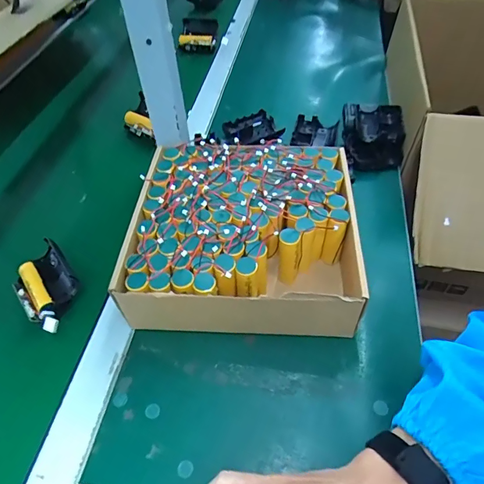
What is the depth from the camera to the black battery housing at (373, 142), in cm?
62.0
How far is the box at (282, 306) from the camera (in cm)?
46.7
